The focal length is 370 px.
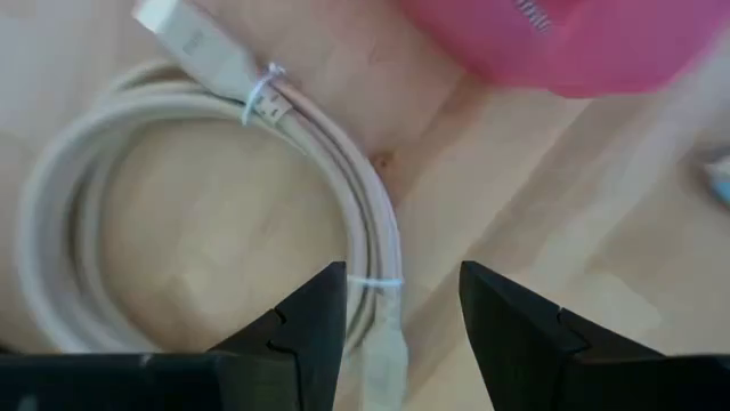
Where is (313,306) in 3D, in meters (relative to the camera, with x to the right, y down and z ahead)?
(-0.011, 0.020, 0.076)

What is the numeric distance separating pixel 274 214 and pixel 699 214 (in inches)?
7.34

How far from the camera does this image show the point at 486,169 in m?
0.156

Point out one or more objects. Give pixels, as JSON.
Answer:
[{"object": "coiled off-white USB cable", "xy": [218, 194]}]

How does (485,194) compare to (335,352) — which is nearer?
(335,352)

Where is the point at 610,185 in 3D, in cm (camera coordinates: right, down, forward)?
(10.5, -1.0, 15.8)

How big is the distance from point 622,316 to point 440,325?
86 mm

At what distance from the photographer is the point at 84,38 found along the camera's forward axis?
5.51 inches

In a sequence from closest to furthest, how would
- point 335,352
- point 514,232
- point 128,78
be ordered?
point 335,352
point 128,78
point 514,232

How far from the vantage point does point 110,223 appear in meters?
0.155

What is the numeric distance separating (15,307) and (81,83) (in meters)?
0.103

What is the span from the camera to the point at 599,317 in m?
0.172

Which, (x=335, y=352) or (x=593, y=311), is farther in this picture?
(x=593, y=311)

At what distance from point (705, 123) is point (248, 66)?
0.187 metres

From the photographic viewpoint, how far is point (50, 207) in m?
0.145

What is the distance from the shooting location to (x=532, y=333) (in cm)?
6.8

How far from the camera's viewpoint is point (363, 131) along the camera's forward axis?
15.1 centimetres

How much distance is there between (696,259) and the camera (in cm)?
16.7
